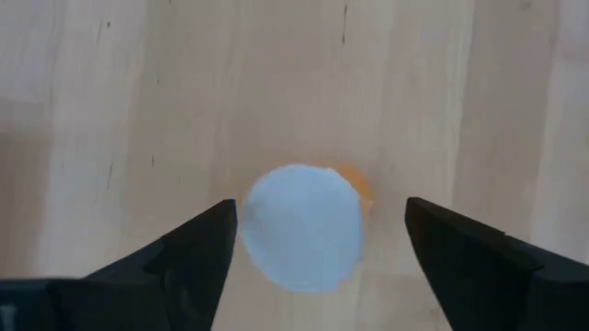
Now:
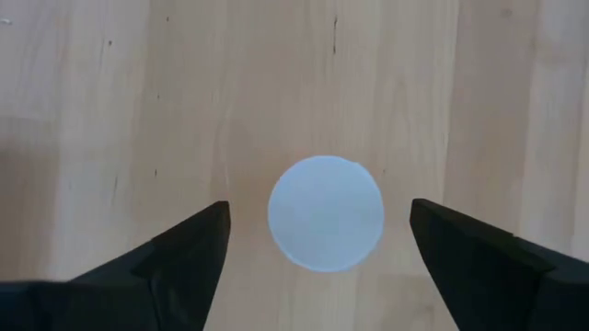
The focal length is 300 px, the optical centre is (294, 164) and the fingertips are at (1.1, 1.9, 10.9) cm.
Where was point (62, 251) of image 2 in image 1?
[51, 245]
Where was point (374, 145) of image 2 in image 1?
[381, 140]
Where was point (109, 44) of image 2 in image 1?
[108, 26]
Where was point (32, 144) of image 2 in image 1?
[24, 127]
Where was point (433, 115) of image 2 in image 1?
[444, 111]
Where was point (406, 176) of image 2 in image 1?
[413, 172]
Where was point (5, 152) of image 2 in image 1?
[5, 135]
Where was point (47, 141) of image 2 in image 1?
[39, 124]
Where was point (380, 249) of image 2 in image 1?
[384, 249]
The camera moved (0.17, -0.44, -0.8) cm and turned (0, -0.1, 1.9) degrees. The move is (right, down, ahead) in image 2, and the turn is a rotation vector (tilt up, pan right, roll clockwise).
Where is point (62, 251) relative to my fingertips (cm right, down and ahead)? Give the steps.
In image 1: (51, 245)
Lens distortion: small
Corrected for the turn = (51, 245) rotated by (0, 0.1, -1.9) degrees = (55, 253)
Parallax in x = 55 - 62 = -7 px, too small to triangulate
Estimated depth ~ 18.0 cm
Right of the camera ~ -14.2 cm
Down from the camera ~ 5.3 cm
From the fingertips = (right, down, depth) - fingertips = (-14.2, 5.3, 18.0) - (1.1, 1.9, 10.9) = (-15.3, 3.4, 7.1) cm
Between the fingers? no
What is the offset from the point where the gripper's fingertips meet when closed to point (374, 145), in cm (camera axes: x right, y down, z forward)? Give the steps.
In image 1: (381, 140)
Lens distortion: small
Corrected for the turn = (381, 140) rotated by (0, 0.1, -1.9) degrees = (381, 137)
Parallax in y = 137 - 145 = -8 px, too small to triangulate
Estimated depth ~ 17.9 cm
Right of the camera = (x - centre x) * depth / focal length = (374 - 294) * 17.9 / 300 = 4.8 cm
Down from the camera = (y - centre y) * depth / focal length = (145 - 164) * 17.9 / 300 = -1.1 cm
From the fingertips = (right, down, depth) - fingertips = (4.8, -1.1, 17.9) - (1.1, 1.9, 10.9) = (3.7, -3.0, 7.0) cm
Between the fingers? no
